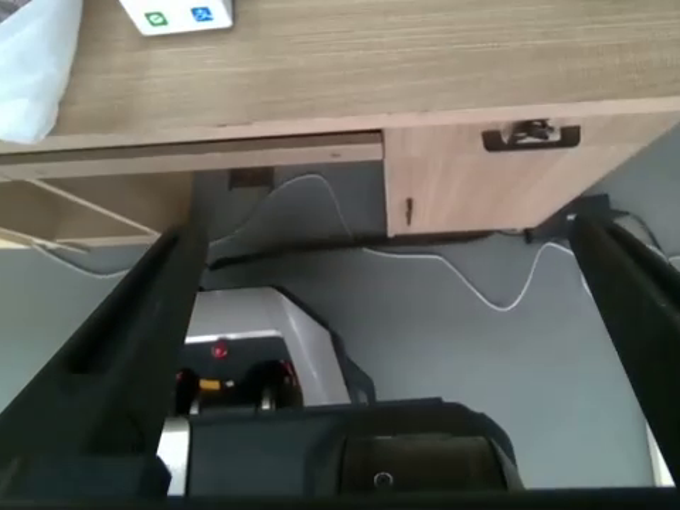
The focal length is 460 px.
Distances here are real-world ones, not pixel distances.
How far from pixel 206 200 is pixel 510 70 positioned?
91.2 cm

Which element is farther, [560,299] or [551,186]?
[560,299]

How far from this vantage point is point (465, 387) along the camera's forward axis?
1116mm

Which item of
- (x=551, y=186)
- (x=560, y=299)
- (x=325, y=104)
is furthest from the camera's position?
(x=560, y=299)

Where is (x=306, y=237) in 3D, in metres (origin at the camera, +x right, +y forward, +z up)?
(-0.080, 1.160, 0.045)

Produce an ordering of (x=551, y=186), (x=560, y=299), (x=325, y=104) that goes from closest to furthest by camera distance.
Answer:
1. (x=325, y=104)
2. (x=551, y=186)
3. (x=560, y=299)

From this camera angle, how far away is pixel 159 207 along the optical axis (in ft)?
3.531

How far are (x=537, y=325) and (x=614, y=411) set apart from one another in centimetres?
26.3

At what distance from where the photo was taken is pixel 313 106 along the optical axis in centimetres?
44.9

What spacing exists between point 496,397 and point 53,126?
1035mm

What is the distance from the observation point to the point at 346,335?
1.158 metres

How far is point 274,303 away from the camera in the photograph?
35.53 inches

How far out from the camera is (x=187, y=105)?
45.8 cm

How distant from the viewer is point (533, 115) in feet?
1.534

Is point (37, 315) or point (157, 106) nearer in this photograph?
point (157, 106)

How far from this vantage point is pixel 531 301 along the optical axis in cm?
114.0

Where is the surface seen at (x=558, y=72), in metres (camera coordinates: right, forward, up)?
(0.214, 0.443, 0.178)

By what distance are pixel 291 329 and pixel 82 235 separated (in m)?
0.577

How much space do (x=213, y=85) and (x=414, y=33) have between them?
205 mm

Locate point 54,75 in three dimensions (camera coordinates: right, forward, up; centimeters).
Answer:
(-27.7, 45.3, 17.4)

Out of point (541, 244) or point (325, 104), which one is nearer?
point (325, 104)

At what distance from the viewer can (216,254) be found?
117.3cm

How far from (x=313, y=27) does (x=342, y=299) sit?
79.0cm
